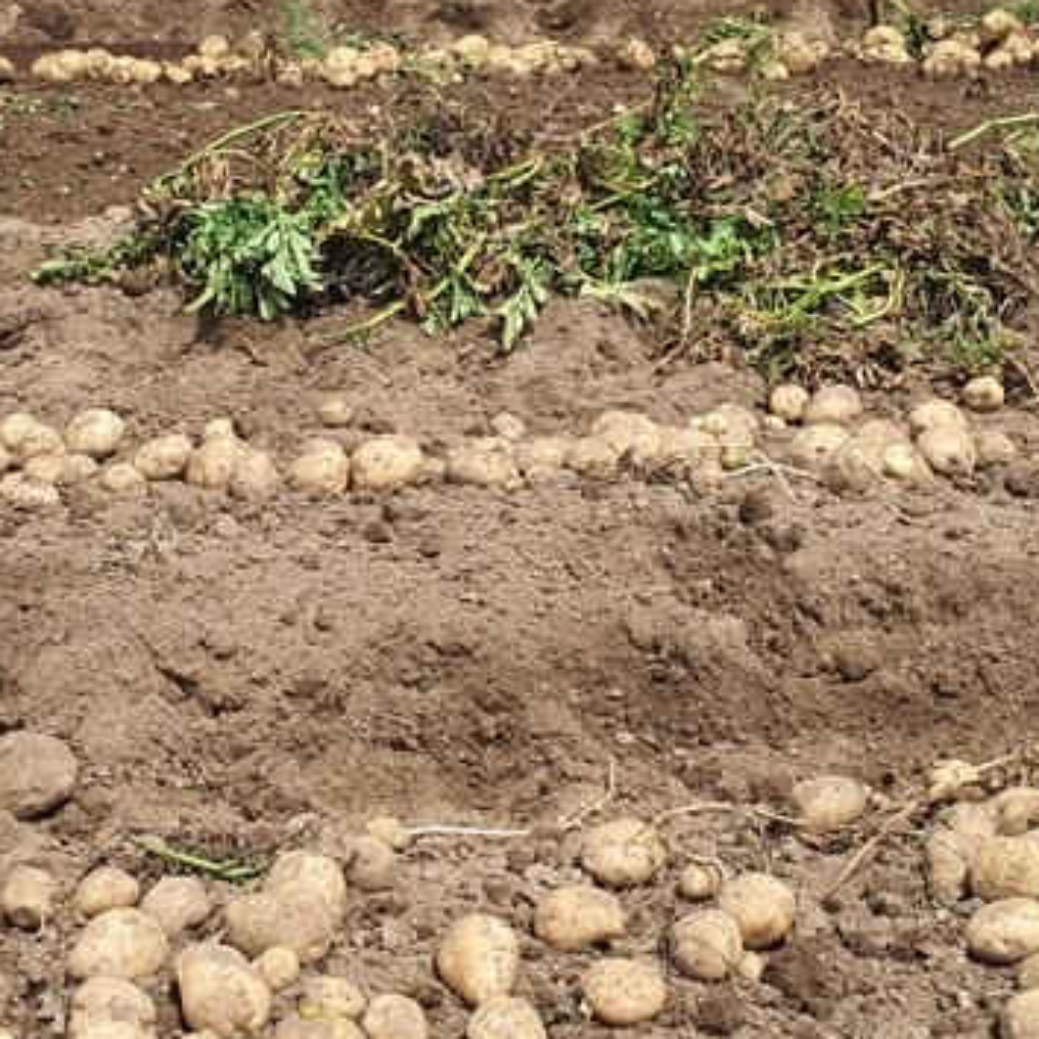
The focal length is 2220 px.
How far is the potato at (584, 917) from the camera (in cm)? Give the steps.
Opposite edges: (530, 917), (626, 917)
Actual span ~ 14.8 cm
Span in the image = 626 - 530 = 96 px
Depth = focal length * actual span / span in the image = 2220 * 14.8 / 96 = 342.2 cm
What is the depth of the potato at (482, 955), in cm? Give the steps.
Opposite edges: (476, 914), (476, 1008)
Actual span ~ 13.9 cm
Span in the image = 1008 - 914 = 94 px
Depth = focal length * actual span / span in the image = 2220 * 13.9 / 94 = 328.3 cm
